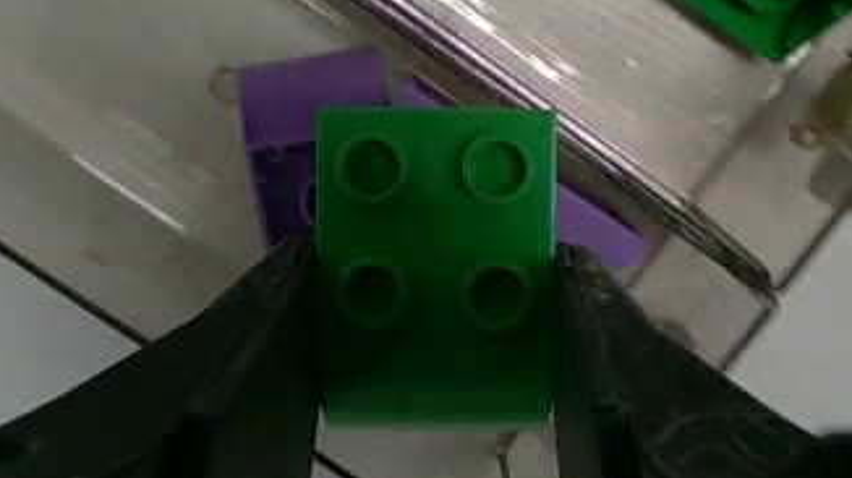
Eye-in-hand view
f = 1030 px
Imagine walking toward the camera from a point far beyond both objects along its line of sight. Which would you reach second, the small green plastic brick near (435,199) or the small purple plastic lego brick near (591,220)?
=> the small green plastic brick
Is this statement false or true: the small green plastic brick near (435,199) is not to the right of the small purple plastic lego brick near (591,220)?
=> true
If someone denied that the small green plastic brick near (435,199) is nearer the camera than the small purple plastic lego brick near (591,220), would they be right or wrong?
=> wrong
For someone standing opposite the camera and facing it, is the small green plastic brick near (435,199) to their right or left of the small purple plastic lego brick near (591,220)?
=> right
